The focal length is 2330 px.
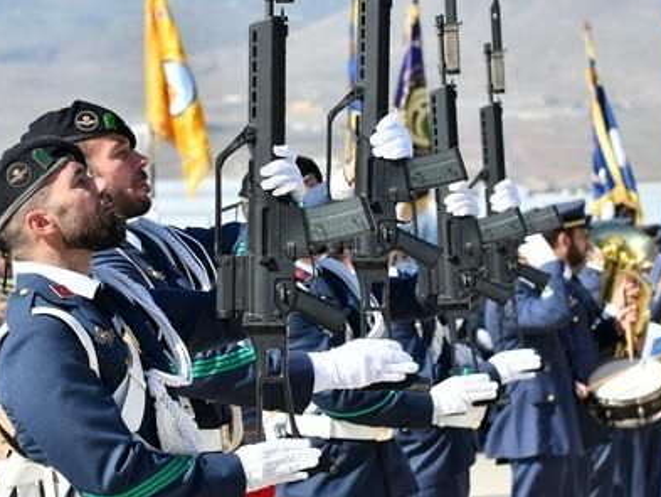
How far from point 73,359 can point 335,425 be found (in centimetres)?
268

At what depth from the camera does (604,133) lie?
19.6 m

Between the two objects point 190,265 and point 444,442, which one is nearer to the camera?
point 190,265

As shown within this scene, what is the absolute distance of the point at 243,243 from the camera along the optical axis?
6142 millimetres

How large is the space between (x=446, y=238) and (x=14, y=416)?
357 cm

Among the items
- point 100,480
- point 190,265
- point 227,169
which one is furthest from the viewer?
point 227,169

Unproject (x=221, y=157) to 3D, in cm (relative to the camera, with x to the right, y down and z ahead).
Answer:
(-25, -21, 531)

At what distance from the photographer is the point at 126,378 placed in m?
4.86

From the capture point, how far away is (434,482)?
855cm

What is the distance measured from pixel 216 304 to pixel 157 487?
0.79 metres

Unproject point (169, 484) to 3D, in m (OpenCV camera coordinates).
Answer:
(-0.32, 0.47, 4.69)

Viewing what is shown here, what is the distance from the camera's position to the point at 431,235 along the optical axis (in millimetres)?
25789

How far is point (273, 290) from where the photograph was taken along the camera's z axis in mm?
5325

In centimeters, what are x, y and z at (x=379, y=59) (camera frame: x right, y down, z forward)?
(15, -59, 730)

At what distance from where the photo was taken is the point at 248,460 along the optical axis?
477cm

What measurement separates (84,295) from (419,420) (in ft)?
7.45

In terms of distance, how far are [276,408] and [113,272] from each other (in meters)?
0.50

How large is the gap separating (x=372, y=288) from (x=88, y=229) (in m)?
2.47

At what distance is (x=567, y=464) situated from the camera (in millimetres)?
9768

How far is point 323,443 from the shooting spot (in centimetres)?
732

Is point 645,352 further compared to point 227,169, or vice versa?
point 227,169

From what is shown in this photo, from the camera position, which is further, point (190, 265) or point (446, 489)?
point (446, 489)

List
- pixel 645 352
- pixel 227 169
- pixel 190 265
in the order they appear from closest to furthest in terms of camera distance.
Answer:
pixel 190 265 < pixel 645 352 < pixel 227 169
